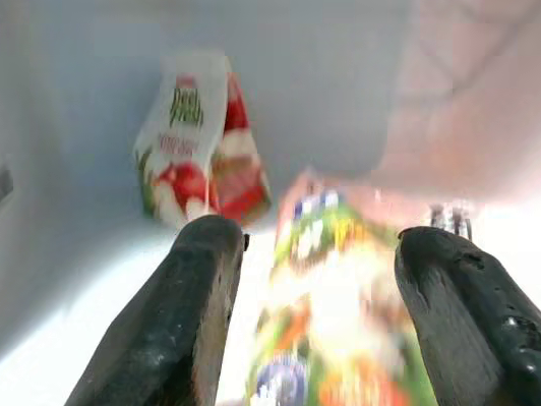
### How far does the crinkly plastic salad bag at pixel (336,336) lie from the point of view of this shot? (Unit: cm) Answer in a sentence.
Measured from the camera, the crinkly plastic salad bag at pixel (336,336) is 15.6 centimeters away.

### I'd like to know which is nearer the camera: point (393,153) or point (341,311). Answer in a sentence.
Between point (393,153) and point (341,311), the one that comes first in depth is point (341,311).

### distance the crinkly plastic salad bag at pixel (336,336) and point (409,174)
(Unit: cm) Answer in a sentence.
In the real scene, the crinkly plastic salad bag at pixel (336,336) and point (409,174) are separated by 23.1 centimeters, point to point.

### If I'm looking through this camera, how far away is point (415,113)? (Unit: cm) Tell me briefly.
The camera depth at point (415,113) is 33.9 centimeters.

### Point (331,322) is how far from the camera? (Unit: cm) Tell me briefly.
The z-distance from the camera to point (331,322) is 16.1 centimeters.

